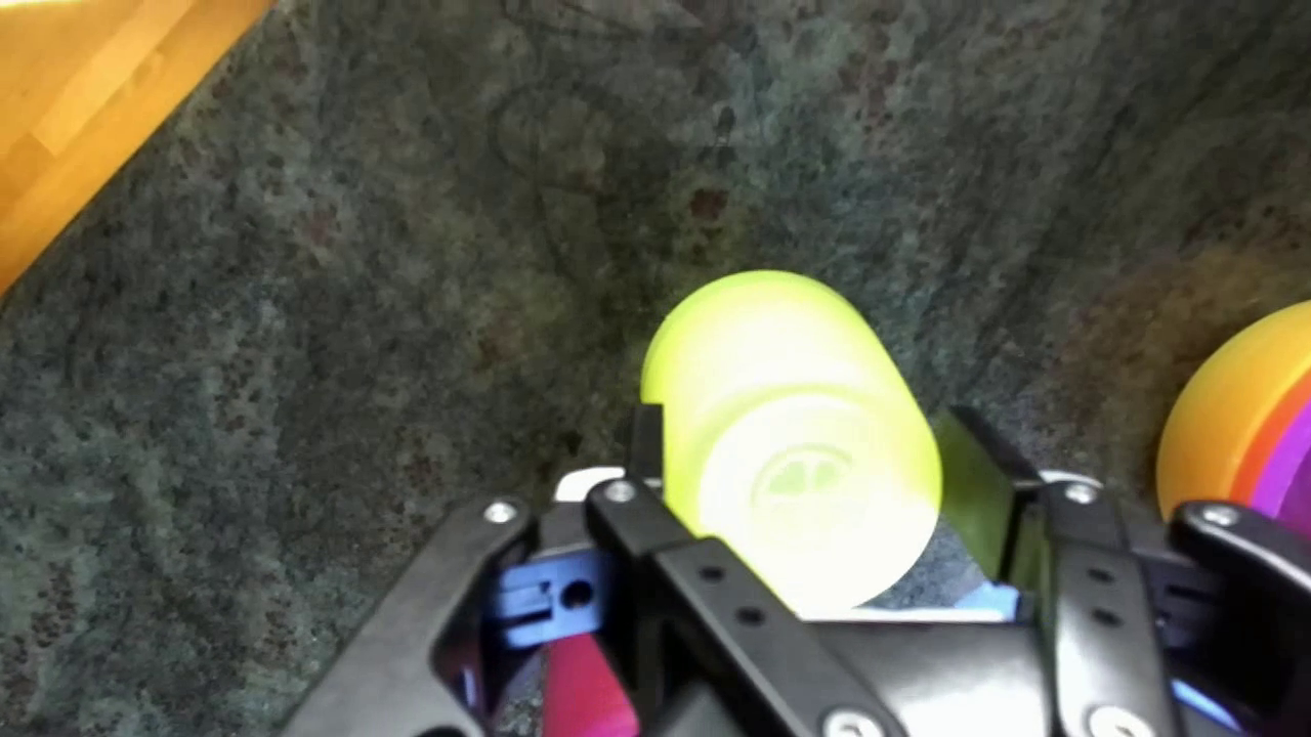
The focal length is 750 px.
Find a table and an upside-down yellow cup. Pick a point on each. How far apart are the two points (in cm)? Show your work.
Table: pixel (410, 307), depth ≈ 23.0 cm
Upside-down yellow cup: pixel (813, 502), depth ≈ 15.3 cm
Gap across the image ≈ 11.7 cm
Depth gap = 23.0 − 15.3 = 7.7 cm
Distance = √(gap across the image² + depth gap²) = √(11.7² + 7.7²) = 14.0 cm
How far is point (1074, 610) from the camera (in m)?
0.089
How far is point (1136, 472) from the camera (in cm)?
24.0
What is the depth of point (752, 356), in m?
0.162
